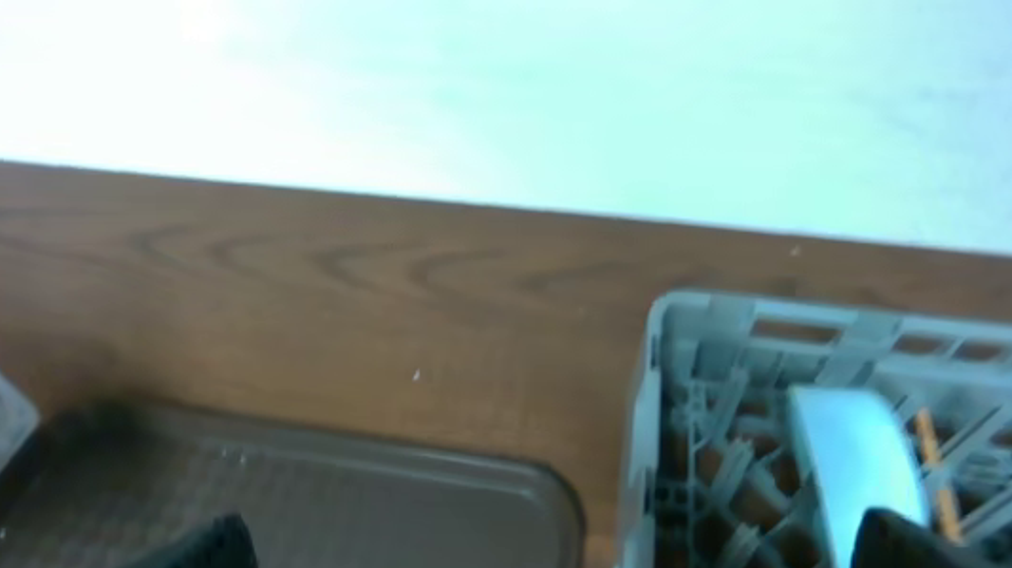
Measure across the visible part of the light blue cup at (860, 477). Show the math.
Real size ≈ 5.4 cm
Edges: (815, 491), (915, 462)
Size in the image = sqrt((915 - 815)^2 + (491 - 462)^2) = 104 px
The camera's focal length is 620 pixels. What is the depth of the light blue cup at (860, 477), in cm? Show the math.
Distance from the camera = focal length * real size / size in the image = 620 * 5.4 / 104 = 32.2 cm
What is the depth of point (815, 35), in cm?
46.3
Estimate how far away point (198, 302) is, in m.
0.556
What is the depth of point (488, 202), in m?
0.633
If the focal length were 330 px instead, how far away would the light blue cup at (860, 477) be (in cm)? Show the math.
Distance from the camera = focal length * real size / size in the image = 330 * 5.4 / 104 = 17.1 cm
